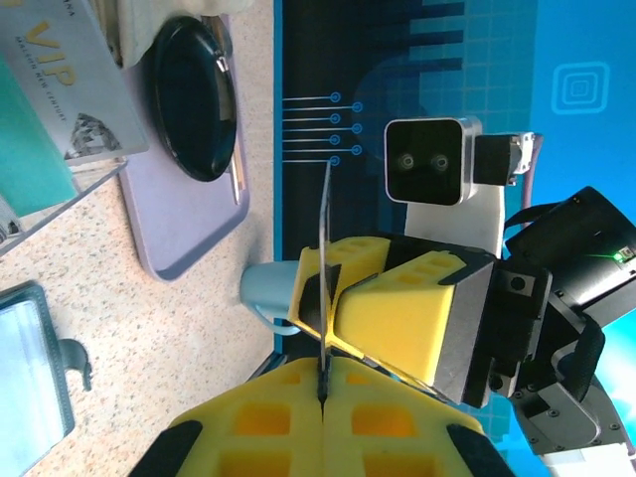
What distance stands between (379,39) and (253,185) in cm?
34.1

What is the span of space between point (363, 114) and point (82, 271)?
1.739ft

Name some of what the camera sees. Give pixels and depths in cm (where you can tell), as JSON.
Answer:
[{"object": "black disc", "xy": [194, 93], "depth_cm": 37.2}, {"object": "pale blue cup", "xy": [268, 293], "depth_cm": 51.0}, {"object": "card", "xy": [323, 268]}]

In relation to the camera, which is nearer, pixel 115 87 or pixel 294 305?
pixel 294 305

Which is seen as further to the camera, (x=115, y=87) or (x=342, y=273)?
(x=115, y=87)

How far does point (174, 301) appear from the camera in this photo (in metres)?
0.376

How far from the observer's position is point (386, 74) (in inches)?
25.92

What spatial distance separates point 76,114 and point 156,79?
0.458 feet

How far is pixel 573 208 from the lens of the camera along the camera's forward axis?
226 mm

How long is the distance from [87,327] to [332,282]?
21.7 cm

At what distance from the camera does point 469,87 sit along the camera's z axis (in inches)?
24.75

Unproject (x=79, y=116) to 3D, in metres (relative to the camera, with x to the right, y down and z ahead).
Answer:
(-0.119, -0.061, 0.192)

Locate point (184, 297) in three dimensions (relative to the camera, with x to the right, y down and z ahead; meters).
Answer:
(-0.136, 0.061, 0.393)

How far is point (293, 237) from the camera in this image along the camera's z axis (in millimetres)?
725

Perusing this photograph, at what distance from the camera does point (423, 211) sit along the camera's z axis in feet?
0.671

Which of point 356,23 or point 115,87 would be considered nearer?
point 115,87

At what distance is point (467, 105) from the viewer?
0.632 m

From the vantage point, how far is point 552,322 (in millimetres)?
241
